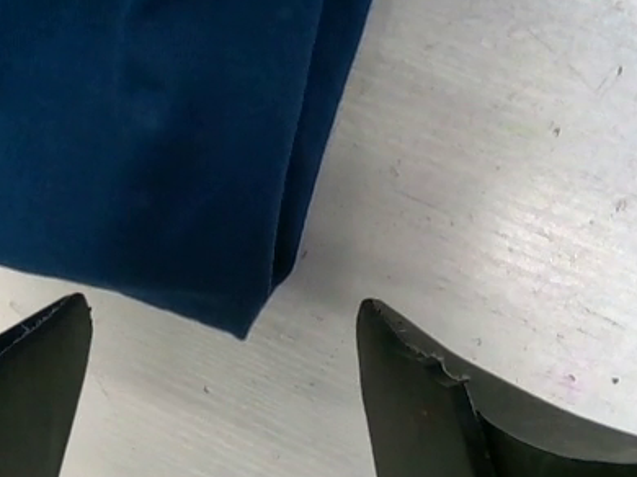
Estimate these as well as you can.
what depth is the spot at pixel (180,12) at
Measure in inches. Depth: 5.6 in.
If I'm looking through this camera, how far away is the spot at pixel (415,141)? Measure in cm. Somewhere near 16.0 cm.
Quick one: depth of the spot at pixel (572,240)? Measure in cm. I'd say 16.5 cm.
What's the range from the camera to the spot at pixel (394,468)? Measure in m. Its depth is about 0.119 m.
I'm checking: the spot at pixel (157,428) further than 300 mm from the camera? No
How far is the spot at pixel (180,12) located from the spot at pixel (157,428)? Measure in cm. About 13.6 cm apart.
